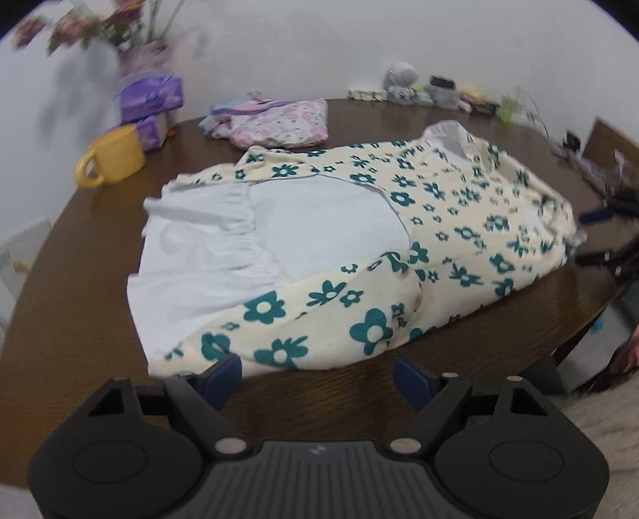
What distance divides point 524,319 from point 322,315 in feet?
0.587

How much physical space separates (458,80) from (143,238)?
104.3 cm

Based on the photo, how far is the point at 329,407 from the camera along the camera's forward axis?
6.78 inches

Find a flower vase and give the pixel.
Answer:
[140,60]

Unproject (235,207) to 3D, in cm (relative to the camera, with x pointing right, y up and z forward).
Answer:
(-8.8, 8.4, 29.2)

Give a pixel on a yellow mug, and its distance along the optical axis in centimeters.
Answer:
[114,158], 36.9 centimeters

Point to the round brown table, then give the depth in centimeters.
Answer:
(80,304), 22.3 centimeters

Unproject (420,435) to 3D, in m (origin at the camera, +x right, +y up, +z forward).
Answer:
(0.025, -0.036, 0.064)

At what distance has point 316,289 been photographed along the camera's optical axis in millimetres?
224

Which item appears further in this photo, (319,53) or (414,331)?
(319,53)

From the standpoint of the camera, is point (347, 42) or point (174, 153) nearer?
point (174, 153)

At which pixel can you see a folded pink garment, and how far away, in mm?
(276, 124), 419 mm

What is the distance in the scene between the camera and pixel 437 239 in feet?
0.880

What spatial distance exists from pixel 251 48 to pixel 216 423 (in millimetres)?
827

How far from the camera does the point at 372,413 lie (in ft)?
0.555

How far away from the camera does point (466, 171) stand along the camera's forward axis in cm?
38.1

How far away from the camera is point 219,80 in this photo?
0.600 metres

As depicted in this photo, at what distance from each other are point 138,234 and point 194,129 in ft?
1.292

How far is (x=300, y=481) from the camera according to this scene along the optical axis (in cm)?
4.9

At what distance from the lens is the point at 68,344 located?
19.2 cm

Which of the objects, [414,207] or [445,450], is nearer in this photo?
[445,450]
